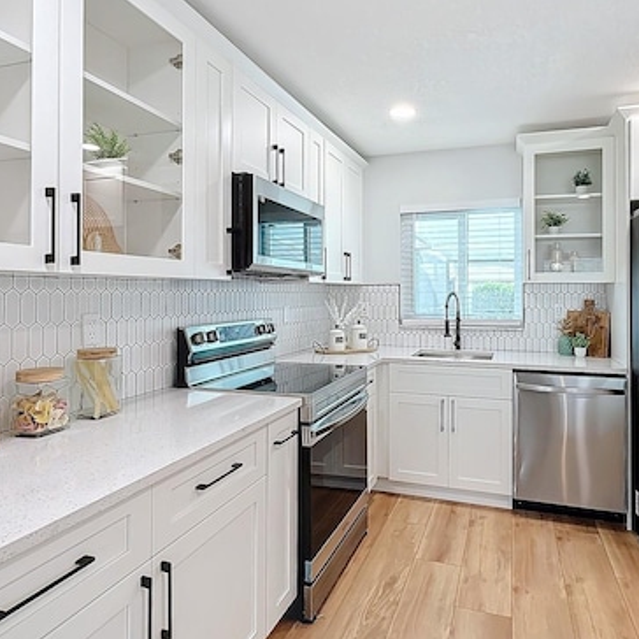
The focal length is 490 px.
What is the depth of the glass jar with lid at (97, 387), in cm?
163.7
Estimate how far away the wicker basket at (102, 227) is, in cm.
149.1
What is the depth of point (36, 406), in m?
1.449
